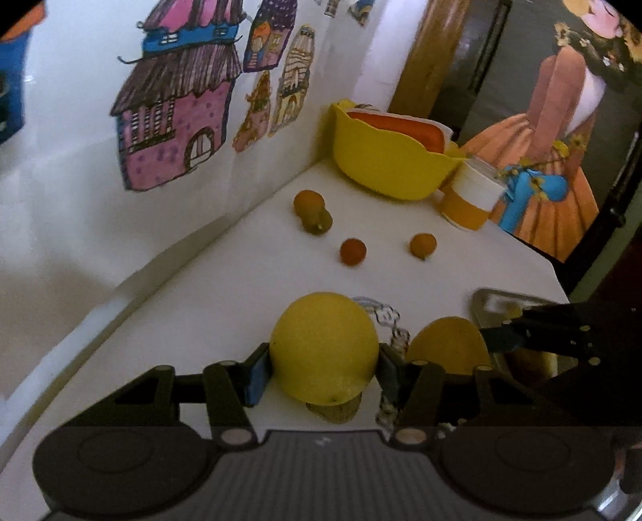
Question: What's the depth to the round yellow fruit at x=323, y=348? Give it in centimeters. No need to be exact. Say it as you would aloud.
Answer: twelve centimetres

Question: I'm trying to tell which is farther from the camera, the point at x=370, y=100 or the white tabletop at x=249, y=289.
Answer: the point at x=370, y=100

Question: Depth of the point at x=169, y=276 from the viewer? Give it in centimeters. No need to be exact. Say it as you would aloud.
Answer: nineteen centimetres

